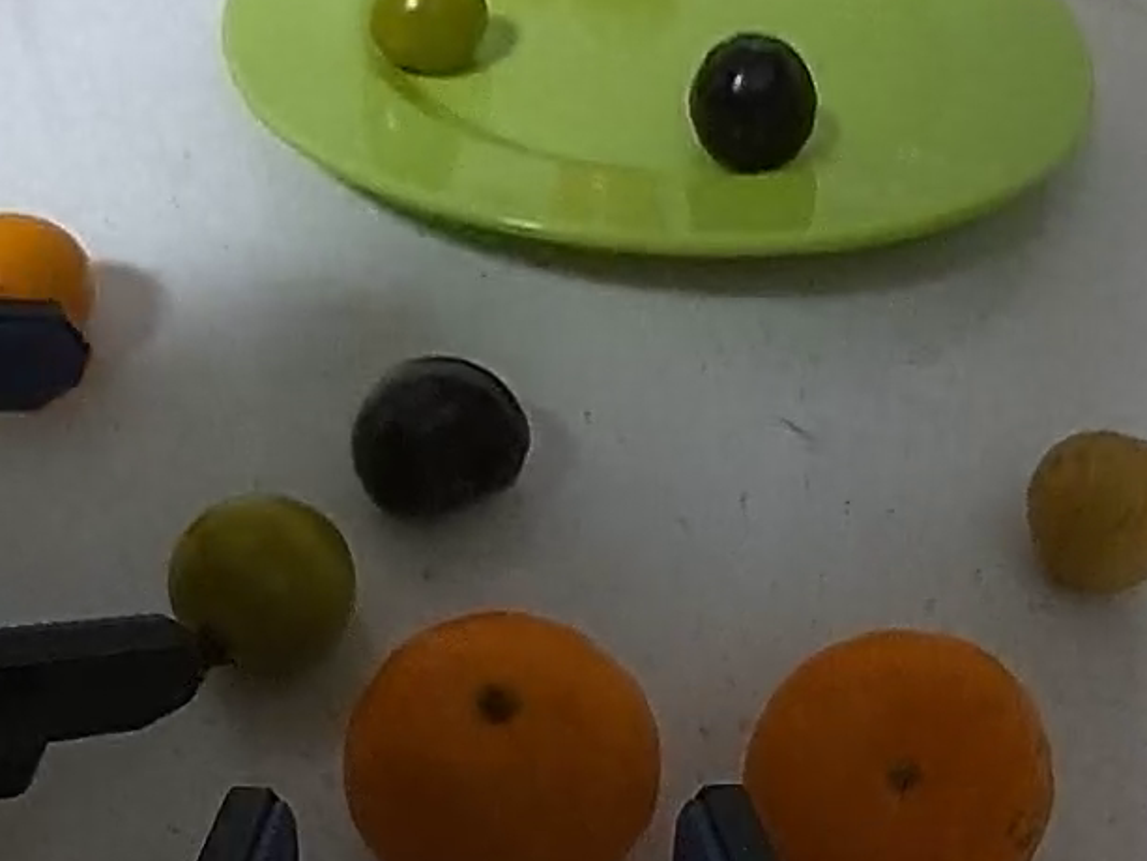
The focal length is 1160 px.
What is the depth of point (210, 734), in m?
0.170
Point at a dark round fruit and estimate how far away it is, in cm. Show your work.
Location: (442, 431)
Edge pixels: (354, 469), (517, 399)
Span in the image = sqrt((517 - 354)^2 + (469 - 399)^2) = 177 px
Actual span ≈ 2.8 cm
Depth = focal length * actual span / span in the image = 1160 * 2.8 / 177 = 18.4 cm
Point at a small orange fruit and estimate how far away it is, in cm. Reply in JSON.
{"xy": [504, 760], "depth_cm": 13.1}
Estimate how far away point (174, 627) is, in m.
0.132
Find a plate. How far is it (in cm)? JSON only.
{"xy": [951, 60], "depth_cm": 25.6}
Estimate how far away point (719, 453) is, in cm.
19.9
